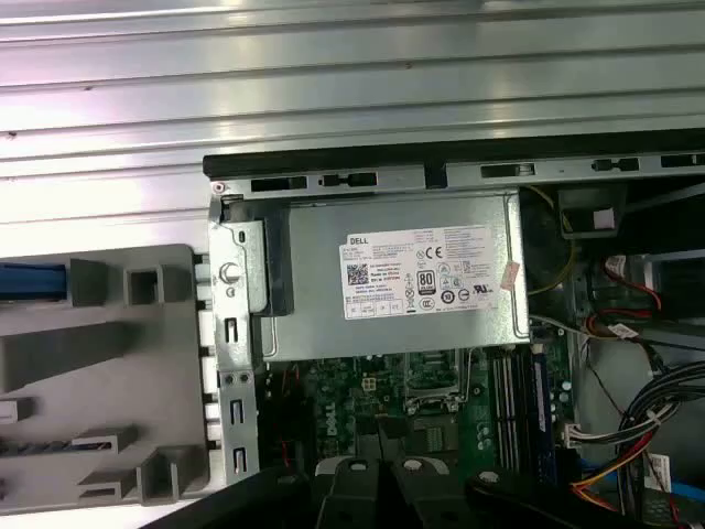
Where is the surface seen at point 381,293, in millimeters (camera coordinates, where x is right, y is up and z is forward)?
(16, -12, 220)

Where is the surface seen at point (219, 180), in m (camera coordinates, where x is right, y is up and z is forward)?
(-0.063, 0.043, 0.211)

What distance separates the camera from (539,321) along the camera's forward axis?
14.26 inches

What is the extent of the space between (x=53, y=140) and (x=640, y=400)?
1.708 ft

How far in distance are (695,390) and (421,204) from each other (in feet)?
0.790

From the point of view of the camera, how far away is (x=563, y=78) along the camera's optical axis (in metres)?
0.392

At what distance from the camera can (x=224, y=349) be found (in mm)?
204

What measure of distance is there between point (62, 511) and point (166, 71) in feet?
1.276

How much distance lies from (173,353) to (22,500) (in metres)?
0.173

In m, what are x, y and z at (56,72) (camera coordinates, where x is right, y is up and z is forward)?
(-0.259, 0.174, 0.382)

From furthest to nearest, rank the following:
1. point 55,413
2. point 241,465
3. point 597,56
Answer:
1. point 597,56
2. point 55,413
3. point 241,465

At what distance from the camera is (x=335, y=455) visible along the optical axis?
1.156 feet

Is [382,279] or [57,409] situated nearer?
[382,279]

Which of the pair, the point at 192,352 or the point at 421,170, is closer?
the point at 421,170

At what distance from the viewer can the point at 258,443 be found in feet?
0.669

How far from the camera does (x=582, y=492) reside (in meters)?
0.328

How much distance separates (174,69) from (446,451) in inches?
15.81

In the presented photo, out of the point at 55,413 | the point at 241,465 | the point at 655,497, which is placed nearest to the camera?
the point at 241,465

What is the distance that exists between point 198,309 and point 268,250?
0.644 feet

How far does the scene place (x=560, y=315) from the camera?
36.1 centimetres

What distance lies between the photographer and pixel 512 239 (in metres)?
0.222

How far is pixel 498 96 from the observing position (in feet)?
1.279

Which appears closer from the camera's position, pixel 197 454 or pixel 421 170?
pixel 421 170
